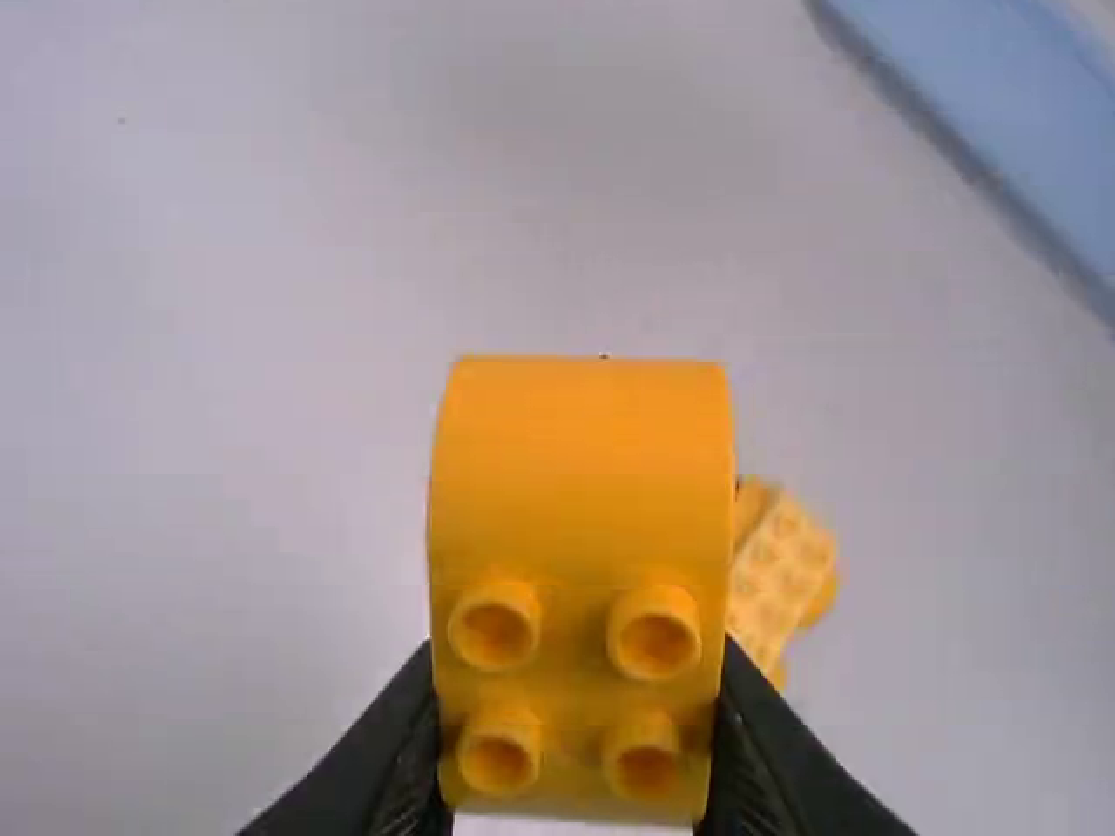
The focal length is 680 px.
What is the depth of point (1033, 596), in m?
0.342
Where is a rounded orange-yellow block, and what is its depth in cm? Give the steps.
Pixel: (584, 472)
Opposite edges: (429, 583), (730, 594)
Apparent span = √((730 - 429)² + (594 - 583)²) = 301 px
True span ≈ 3.3 cm
Depth = focal length × true span / apparent span = 680 × 3.3 / 301 = 7.5 cm
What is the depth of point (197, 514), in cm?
22.0
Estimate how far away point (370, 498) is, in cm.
24.1
